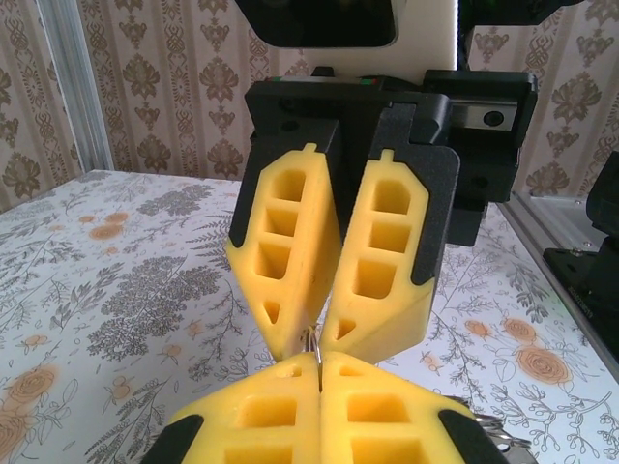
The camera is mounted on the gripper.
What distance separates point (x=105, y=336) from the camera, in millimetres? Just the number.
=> 319
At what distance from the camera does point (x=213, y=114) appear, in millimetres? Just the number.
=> 666
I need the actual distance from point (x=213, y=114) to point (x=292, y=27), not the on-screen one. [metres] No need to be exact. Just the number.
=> 0.60
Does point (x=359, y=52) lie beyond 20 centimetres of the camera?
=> No.
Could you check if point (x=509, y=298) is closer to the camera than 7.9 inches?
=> No.
